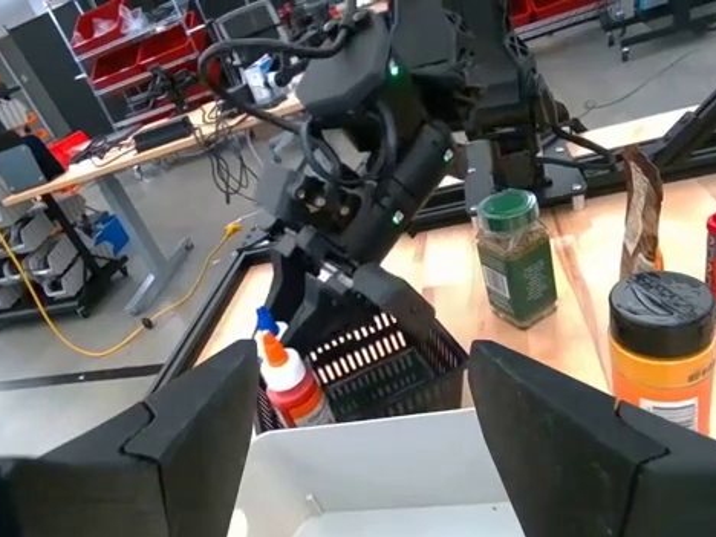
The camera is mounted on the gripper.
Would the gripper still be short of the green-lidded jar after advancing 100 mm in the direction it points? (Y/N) Y
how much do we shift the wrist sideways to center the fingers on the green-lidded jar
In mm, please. 133 mm to the right
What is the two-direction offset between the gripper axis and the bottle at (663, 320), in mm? 149 mm to the right, then 41 mm down
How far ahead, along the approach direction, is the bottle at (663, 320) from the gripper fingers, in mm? 114 mm
